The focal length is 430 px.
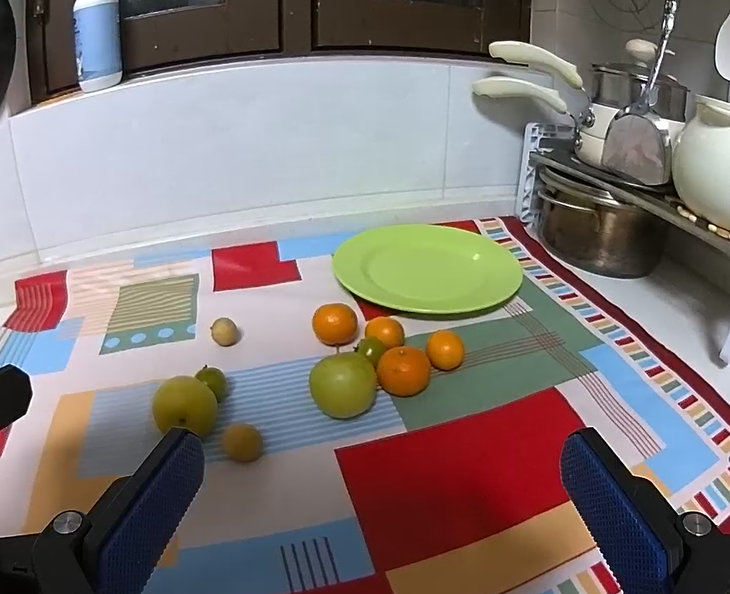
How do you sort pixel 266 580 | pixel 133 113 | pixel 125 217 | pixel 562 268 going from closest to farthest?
pixel 266 580, pixel 133 113, pixel 125 217, pixel 562 268

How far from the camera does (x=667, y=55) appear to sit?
1.534ft

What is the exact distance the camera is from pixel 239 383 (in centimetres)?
35.2

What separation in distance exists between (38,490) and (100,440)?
0.07 metres

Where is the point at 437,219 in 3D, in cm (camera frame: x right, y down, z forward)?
(10.6, -11.3, 61.8)

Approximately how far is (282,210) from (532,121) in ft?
1.33

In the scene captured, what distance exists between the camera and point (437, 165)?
59.7 cm

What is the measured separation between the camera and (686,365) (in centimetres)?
35.0

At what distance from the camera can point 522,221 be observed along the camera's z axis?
639 millimetres

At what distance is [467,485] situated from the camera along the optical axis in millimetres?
262

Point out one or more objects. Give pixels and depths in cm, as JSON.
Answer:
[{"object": "counter", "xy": [693, 319], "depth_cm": 42.3}, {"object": "bare green plate", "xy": [427, 269], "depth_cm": 51.5}, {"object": "patterned cloth", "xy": [446, 492], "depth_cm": 25.8}]

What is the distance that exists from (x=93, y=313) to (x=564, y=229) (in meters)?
0.61

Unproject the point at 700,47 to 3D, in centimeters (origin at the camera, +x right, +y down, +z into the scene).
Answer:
(49.3, -37.5, 41.6)

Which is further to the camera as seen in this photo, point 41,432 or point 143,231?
point 143,231

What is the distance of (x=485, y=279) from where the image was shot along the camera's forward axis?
485mm

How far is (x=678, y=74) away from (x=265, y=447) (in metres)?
0.73

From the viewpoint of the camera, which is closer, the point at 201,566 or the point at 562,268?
the point at 201,566

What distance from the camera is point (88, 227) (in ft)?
1.59
